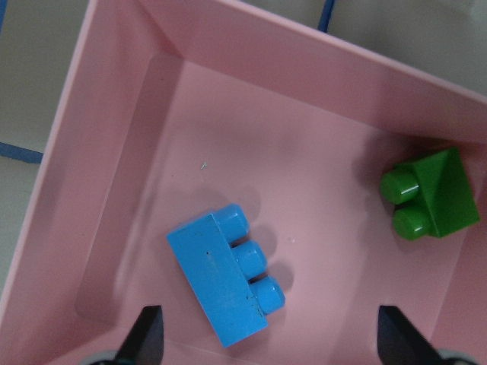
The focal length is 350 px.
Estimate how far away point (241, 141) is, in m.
0.289
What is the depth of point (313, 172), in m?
0.295
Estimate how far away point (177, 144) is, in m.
0.285
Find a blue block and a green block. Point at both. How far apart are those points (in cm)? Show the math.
Blue block: pixel (218, 269), depth ≈ 26.0 cm
Green block: pixel (428, 188), depth ≈ 27.1 cm
Offset across the image ≈ 17.1 cm
Depth offset = 27.1 - 26.0 = 1.1 cm
Straight-line distance = √(offset across the image² + depth offset²) = √(17.1² + 1.1²) = 17.1 cm
